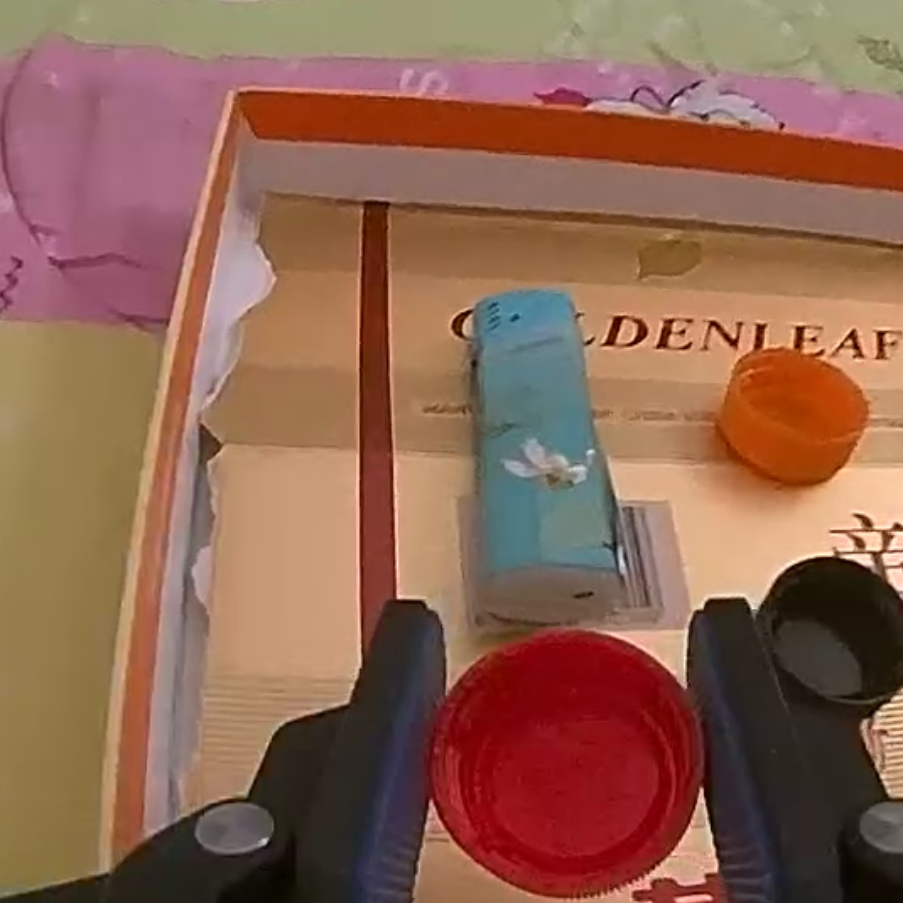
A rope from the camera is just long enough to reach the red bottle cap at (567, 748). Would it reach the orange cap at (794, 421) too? No
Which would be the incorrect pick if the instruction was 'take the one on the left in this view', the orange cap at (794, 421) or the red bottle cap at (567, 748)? The orange cap
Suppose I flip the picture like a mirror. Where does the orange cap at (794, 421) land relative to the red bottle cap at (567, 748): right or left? Left
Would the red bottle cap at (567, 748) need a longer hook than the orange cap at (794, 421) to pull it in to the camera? No
